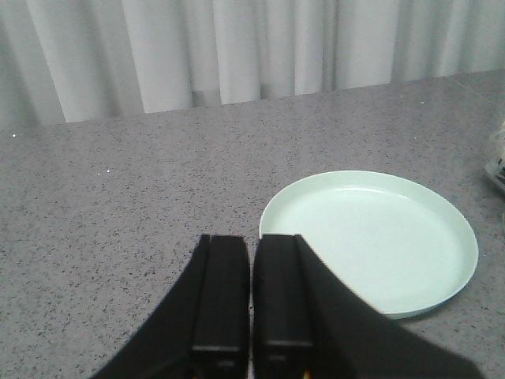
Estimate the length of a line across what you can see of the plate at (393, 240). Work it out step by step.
Actual span ≈ 18.2 cm
Edges: (296, 181), (462, 287)
Apparent span = √((462 - 296)² + (287 - 181)²) = 197 px
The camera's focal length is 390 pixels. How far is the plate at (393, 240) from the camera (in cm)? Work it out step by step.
Depth = focal length × actual span / apparent span = 390 × 18.2 / 197 = 36.0 cm
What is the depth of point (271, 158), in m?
0.503
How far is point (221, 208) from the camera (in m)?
0.419
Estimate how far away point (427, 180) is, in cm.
43.3
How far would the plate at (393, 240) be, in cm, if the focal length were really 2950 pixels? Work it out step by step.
Depth = focal length × actual span / apparent span = 2950 × 18.2 / 197 = 272.5 cm
